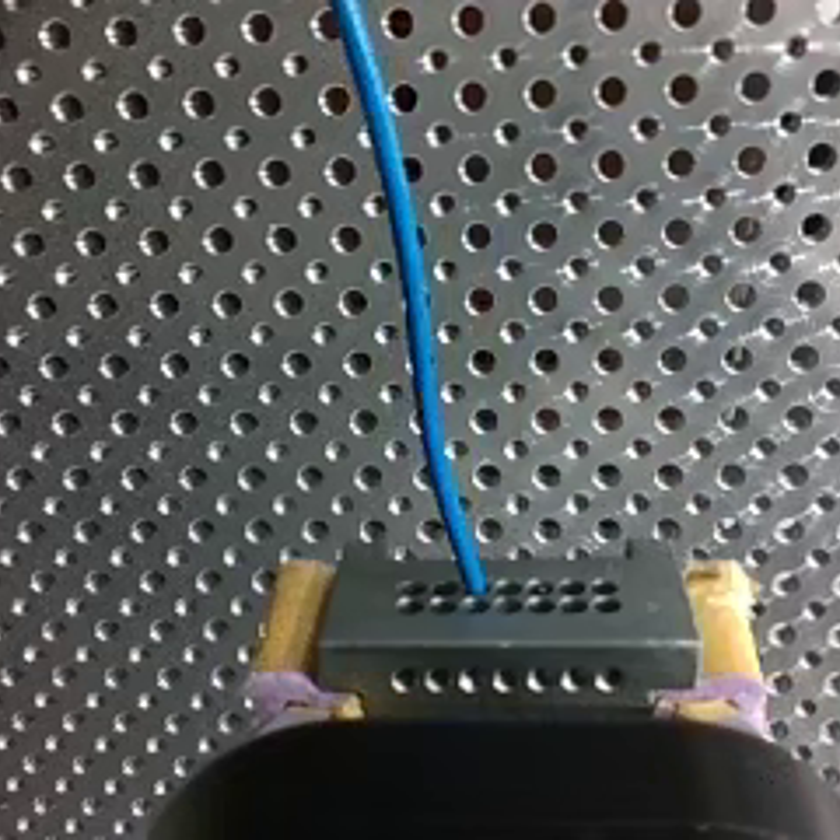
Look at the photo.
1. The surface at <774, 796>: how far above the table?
Its height is 0.253 metres.
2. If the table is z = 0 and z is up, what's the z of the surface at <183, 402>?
Its height is 0.000 metres.
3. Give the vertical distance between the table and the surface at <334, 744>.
It's 0.251 metres up.
